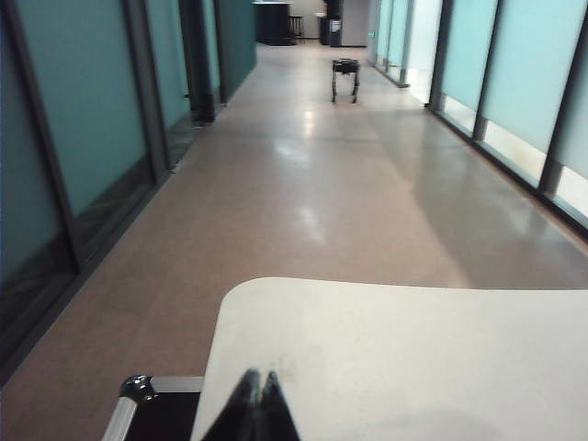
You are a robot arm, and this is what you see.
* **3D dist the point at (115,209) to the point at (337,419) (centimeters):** 185.3
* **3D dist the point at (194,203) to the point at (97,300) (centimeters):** 79.4
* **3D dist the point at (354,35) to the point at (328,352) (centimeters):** 599.8
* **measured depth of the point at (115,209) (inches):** 75.1
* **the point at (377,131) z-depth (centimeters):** 334.7
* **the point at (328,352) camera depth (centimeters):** 34.2
